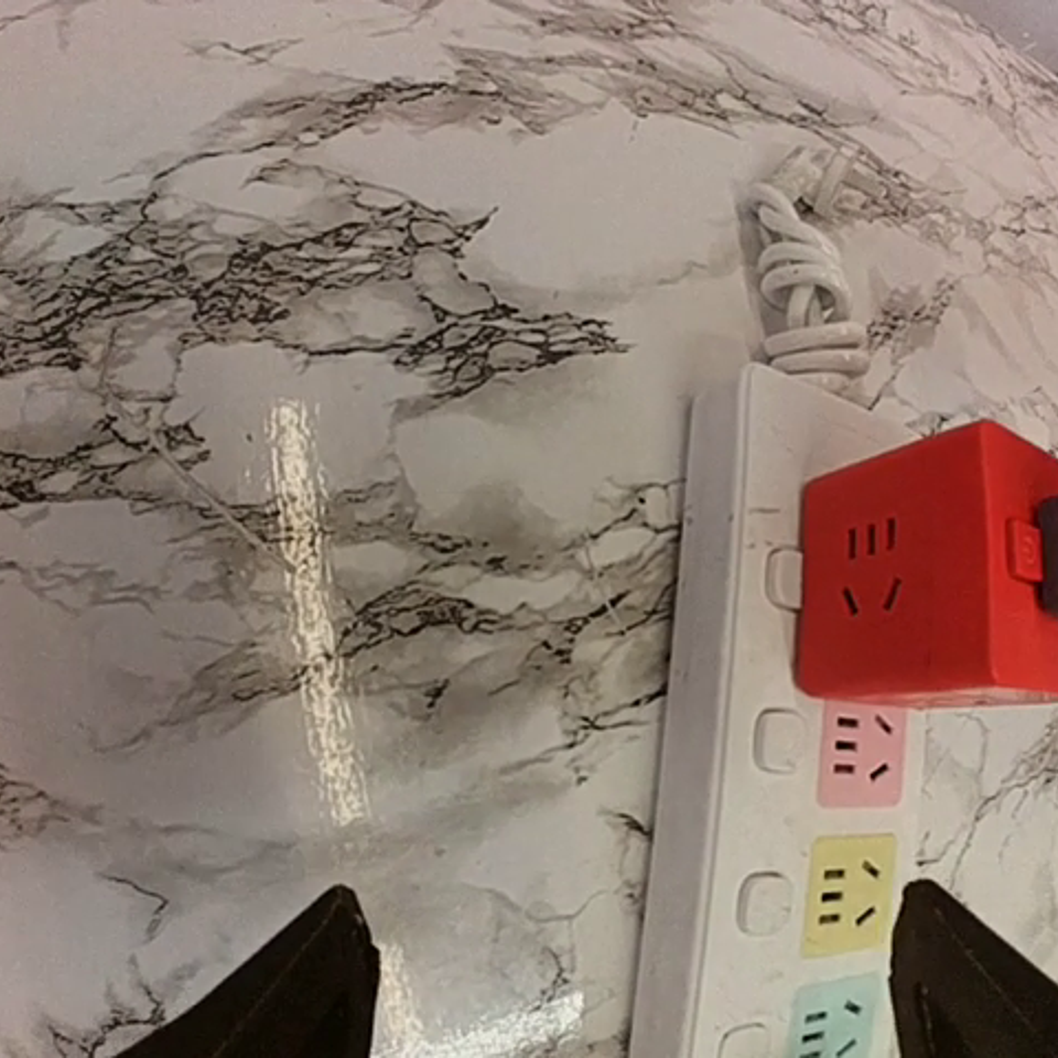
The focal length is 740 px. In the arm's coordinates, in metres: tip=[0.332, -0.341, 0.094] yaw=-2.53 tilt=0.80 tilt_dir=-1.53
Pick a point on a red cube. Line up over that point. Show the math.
Red cube: at (922, 541)
Spot straight below the gripper: (460, 834)
Offset right in the image ≈ 0.081 m
Offset up in the image ≈ 0.065 m
Image right, in the arm's axes = (cos(yaw), sin(yaw)) = (cos(-2.53), sin(-2.53)) = (-0.819, -0.574)
Image up, in the arm's axes = (-sin(yaw), cos(yaw)) = (0.574, -0.819)
Move = offset right · image right + offset up · image up = 0.081 · (-0.819, -0.574) + 0.065 · (0.574, -0.819) = (-0.029, -0.100) m
Target = tip + move = (0.332, -0.341) + (-0.029, -0.100) = (0.303, -0.441) m
Distance to move = √((-0.029)² + (-0.100)²) = 0.104 m
Already lined up (within 0.02 m)? 0.104 ≥ 0.02, so no
